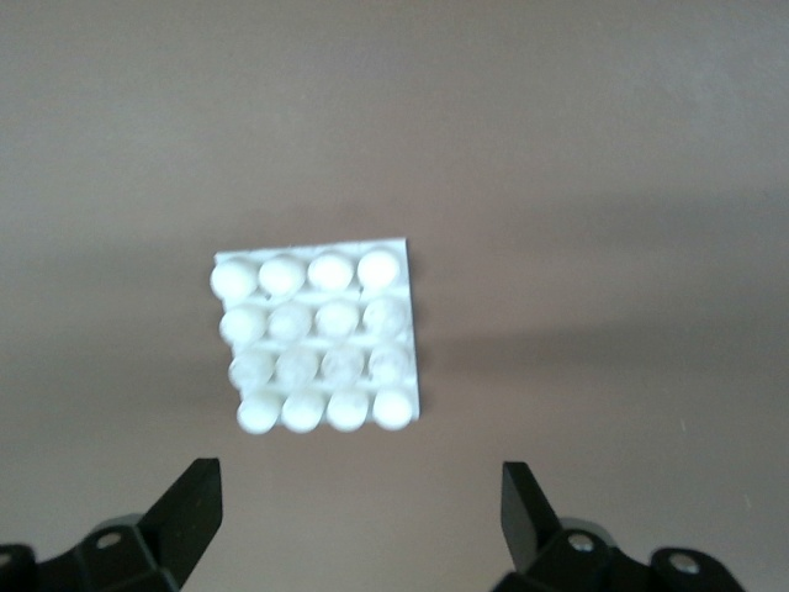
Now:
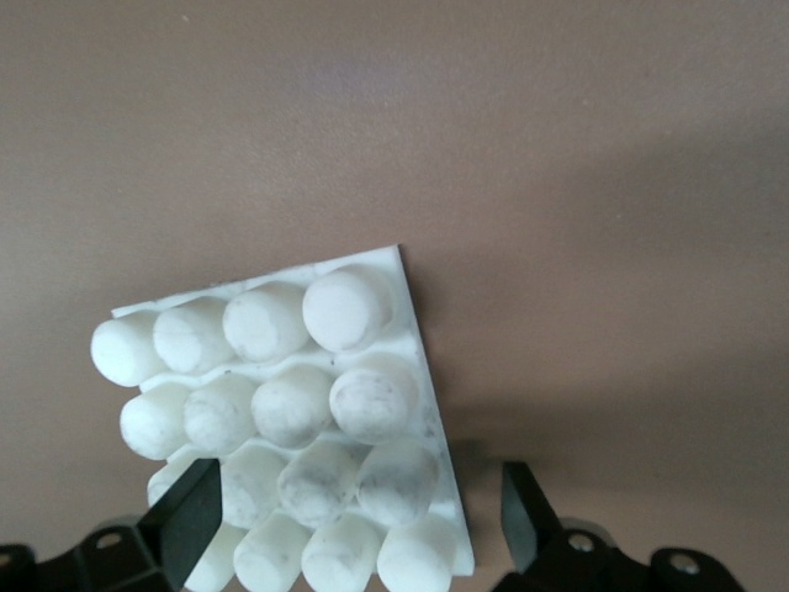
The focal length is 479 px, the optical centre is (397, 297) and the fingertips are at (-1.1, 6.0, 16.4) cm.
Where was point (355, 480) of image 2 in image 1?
[365, 363]
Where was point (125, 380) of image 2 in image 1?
[234, 297]
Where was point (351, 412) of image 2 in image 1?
[376, 322]
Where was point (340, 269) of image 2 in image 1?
[380, 248]
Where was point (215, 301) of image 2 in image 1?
[295, 257]
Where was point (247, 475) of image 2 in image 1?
[304, 358]
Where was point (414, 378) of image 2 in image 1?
[406, 309]
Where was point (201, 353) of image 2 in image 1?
[292, 285]
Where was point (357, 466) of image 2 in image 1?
[363, 357]
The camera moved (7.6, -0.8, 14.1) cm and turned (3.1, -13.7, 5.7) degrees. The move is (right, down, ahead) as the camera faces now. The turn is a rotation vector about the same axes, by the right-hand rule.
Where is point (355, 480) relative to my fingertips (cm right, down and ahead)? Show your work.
In image 1: (365, 363)
Lens distortion: small
Corrected for the turn = (365, 363) rotated by (-3.1, 13.7, -5.7) degrees = (489, 388)
Shift in x = 489 − 355 = 134 px
Pixels from centre = 489 − 397 = 92 px
Depth = (focal length × move right − pixels from centre × move ahead) ÷ shift = (479 × 7.6 − 92 × 14.1) ÷ 134 = (3640.4 − 1297.2) ÷ 134 = 2343.2 ÷ 134 = 17.5 cm
Right of the camera = (x − centre x) × depth ÷ focal length = (355 − 397) × 17.5 ÷ 479 = -1.5 cm
Down from the camera = (y − centre y) × depth ÷ focal length = (480 − 297) × 17.5 ÷ 479 = 6.7 cm
From the fingertips = (right, down, depth) − fingertips = (-1.5, 6.7, 17.5) − (-1.1, 6.0, 16.4) = (-0.4, 0.7, 1.1) cm
Between the fingers? maybe
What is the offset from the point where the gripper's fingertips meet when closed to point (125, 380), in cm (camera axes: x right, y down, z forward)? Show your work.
In image 1: (234, 297)
Lens distortion: small
Corrected for the turn = (234, 297) rotated by (-3.1, 13.7, -5.7) degrees = (356, 332)
Shift in x = 356 − 125 = 231 px
Pixels from centre = 356 − 397 = -41 px
Depth = (focal length × move right − pixels from centre × move ahead) ÷ shift = (479 × 7.6 − (-41) × 14.1) ÷ 231 = (3640.4 − (-578.1)) ÷ 231 = 4218.5 ÷ 231 = 18.3 cm
Right of the camera = (x − centre x) × depth ÷ focal length = (125 − 397) × 18.3 ÷ 479 = -10.4 cm
Down from the camera = (y − centre y) × depth ÷ focal length = (380 − 297) × 18.3 ÷ 479 = 3.2 cm
From the fingertips = (right, down, depth) − fingertips = (-10.4, 3.2, 18.3) − (-1.1, 6.0, 16.4) = (-9.3, -2.8, 1.9) cm
Between the fingers? no
